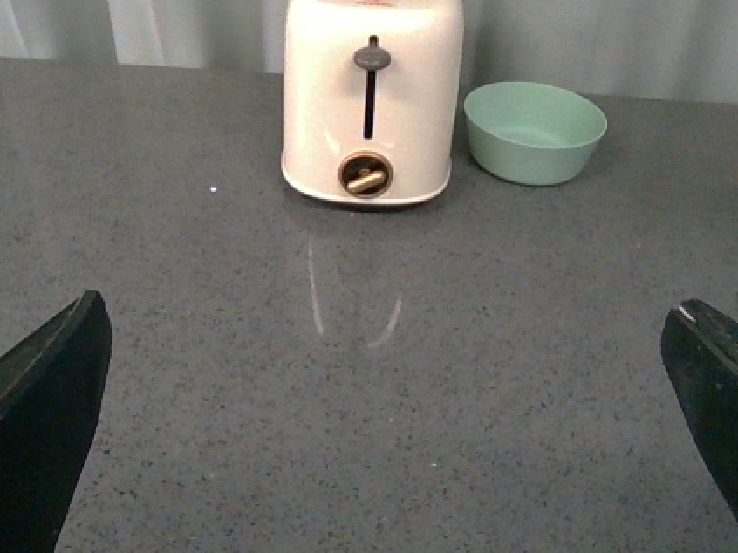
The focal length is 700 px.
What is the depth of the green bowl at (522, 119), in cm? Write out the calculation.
Actual size: about 11.5 cm
Edge pixels: (468, 133), (604, 133)
Apparent size = 604 - 468 = 136 px
Depth = focal length * actual size / apparent size = 700 * 11.5 / 136 = 59.2 cm
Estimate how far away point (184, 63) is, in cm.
78.3
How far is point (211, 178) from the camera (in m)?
0.59
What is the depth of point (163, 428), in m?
0.37
